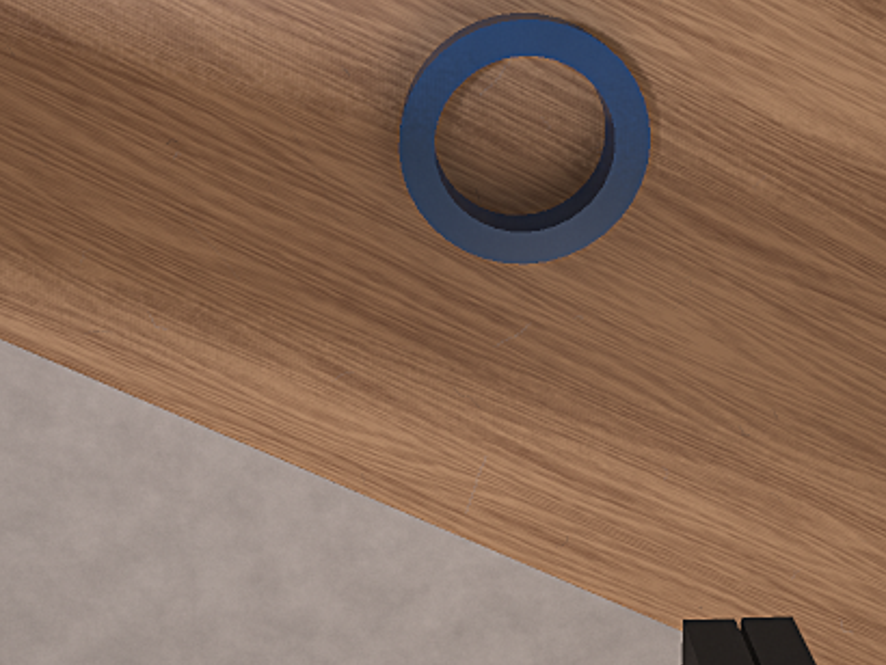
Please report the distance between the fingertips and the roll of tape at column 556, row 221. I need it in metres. 0.296 meters
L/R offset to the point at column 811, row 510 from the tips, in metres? Right: 0.150 meters
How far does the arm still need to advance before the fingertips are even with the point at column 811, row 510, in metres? 0.313 meters
